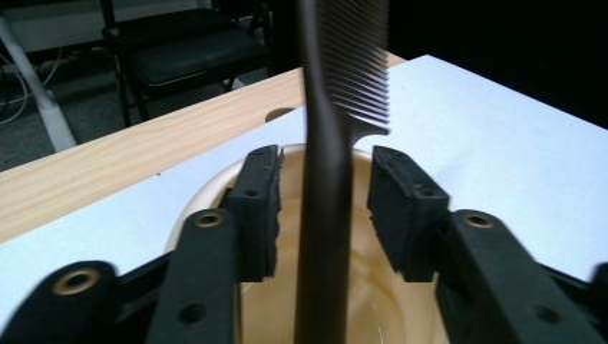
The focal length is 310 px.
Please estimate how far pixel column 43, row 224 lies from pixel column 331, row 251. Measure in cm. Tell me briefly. Just about 22.8 cm.
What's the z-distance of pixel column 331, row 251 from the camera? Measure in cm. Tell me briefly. The camera is 9.9 cm from pixel column 331, row 251.
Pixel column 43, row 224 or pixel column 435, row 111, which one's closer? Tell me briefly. Pixel column 43, row 224 is closest.
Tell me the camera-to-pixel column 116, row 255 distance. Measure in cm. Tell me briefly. 18.6 cm.
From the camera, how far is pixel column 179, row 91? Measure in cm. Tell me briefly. That's 83.0 cm.
